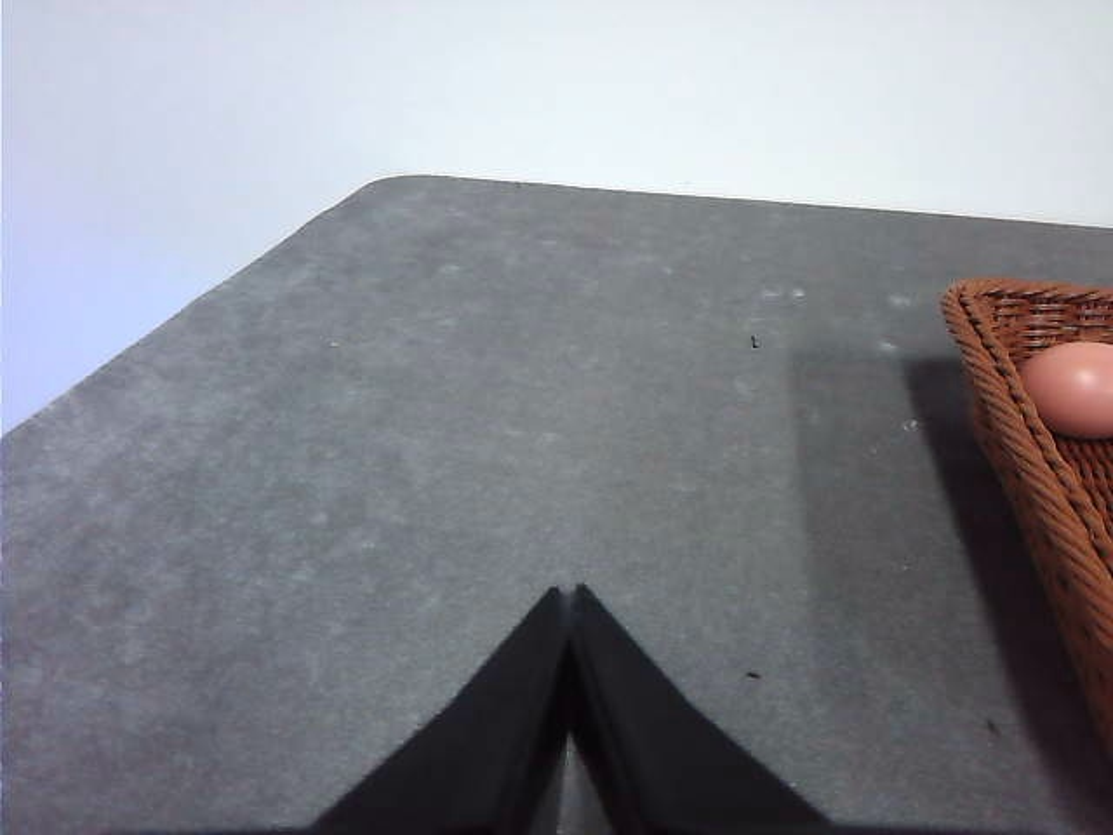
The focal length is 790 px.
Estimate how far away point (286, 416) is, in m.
0.397
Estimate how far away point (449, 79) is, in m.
0.697
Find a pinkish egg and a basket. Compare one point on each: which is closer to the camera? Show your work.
Pinkish egg: at (1068, 378), depth ≈ 35.7 cm
Basket: at (1056, 479), depth ≈ 25.8 cm
Depths: 25.8 < 35.7
Closer: basket
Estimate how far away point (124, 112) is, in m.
0.761
